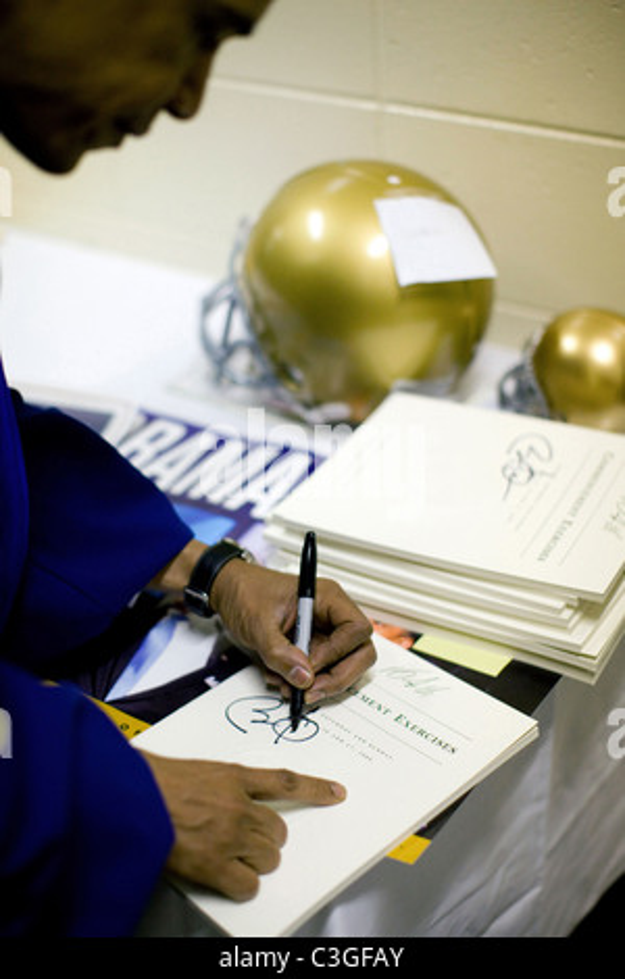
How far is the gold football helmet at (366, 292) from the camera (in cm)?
90.3
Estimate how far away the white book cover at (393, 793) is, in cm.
59.2
